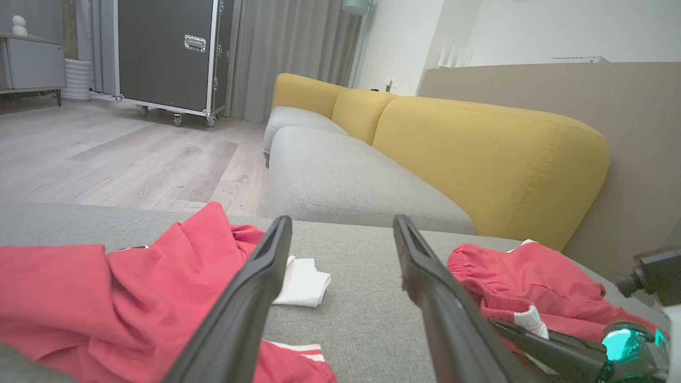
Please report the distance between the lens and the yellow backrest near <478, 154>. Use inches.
Depth: 32.9 in.
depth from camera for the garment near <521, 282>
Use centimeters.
Close to 29.4 cm.
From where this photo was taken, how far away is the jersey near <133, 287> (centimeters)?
It's about 16.4 cm away.
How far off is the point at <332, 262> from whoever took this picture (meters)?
Its depth is about 0.313 m.
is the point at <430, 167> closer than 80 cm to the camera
nope
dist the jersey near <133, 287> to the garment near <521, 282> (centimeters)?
~36.8 cm
